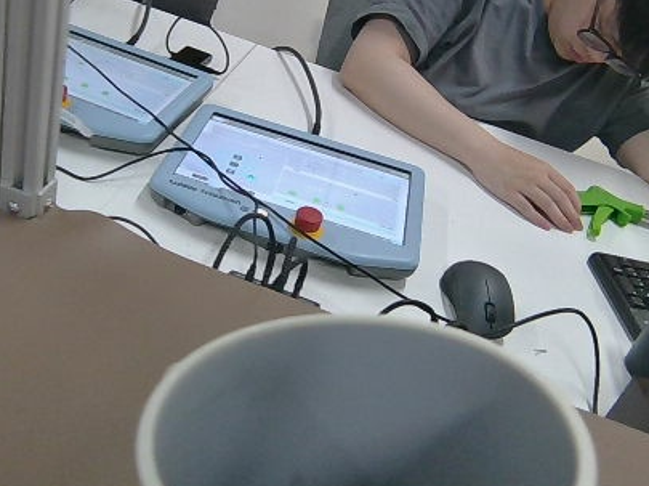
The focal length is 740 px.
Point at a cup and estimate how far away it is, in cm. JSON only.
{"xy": [310, 437], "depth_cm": 17.4}
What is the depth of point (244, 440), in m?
0.168
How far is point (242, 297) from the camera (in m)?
0.554
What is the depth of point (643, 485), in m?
0.500
